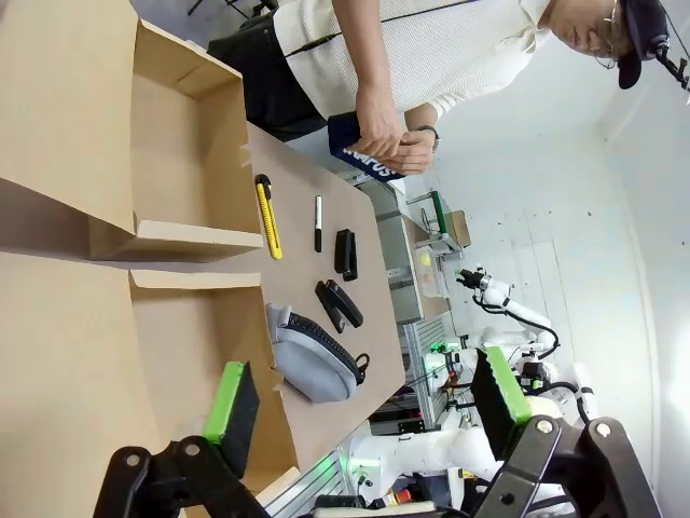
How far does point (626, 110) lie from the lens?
2508 millimetres

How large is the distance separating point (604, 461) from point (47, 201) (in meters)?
0.42

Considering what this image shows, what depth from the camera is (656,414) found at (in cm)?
259.9

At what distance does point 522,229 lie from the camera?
3252 millimetres

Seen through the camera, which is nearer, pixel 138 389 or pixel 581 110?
pixel 138 389

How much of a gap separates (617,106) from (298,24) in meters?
3.29

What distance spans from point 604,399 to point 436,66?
11.297 ft

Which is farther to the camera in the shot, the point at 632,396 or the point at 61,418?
the point at 632,396

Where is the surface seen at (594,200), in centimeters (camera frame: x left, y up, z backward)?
(-226.1, 58.4, -301.3)

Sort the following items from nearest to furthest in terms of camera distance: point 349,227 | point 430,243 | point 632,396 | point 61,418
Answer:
point 61,418 → point 349,227 → point 430,243 → point 632,396

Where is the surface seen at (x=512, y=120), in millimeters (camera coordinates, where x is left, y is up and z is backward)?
(-1391, 1195, -2891)

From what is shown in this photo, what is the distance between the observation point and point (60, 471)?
0.14 meters

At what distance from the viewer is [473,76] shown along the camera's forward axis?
0.72 meters

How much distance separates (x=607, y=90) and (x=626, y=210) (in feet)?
3.64

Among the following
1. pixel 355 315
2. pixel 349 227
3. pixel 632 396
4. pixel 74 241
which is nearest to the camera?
pixel 74 241

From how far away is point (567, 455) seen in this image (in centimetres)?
8.4

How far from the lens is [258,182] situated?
0.64 metres

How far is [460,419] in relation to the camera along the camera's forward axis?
97.99 inches

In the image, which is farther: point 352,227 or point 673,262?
point 673,262

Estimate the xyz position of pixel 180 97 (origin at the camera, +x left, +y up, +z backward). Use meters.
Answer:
(0.227, 0.230, -0.474)

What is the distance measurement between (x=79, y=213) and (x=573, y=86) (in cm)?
324.4

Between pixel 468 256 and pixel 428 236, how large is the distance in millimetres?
1231

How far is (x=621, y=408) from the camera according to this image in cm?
275.6
